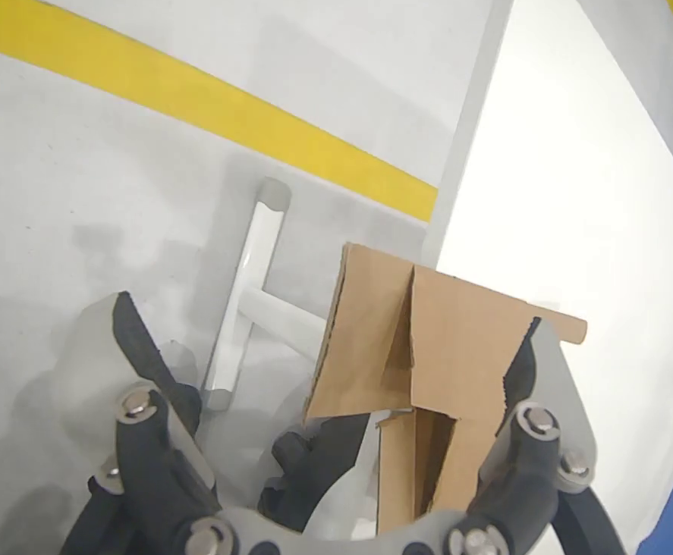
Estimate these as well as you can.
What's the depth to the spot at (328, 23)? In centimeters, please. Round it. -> 79 centimeters
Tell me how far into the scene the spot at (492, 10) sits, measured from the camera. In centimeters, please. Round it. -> 20 centimeters
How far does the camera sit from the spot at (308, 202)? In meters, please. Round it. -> 0.82 meters
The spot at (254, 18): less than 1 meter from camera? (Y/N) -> Y
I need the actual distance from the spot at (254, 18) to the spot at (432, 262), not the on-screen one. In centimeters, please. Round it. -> 74 centimeters
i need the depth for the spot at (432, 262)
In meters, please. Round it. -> 0.20 meters
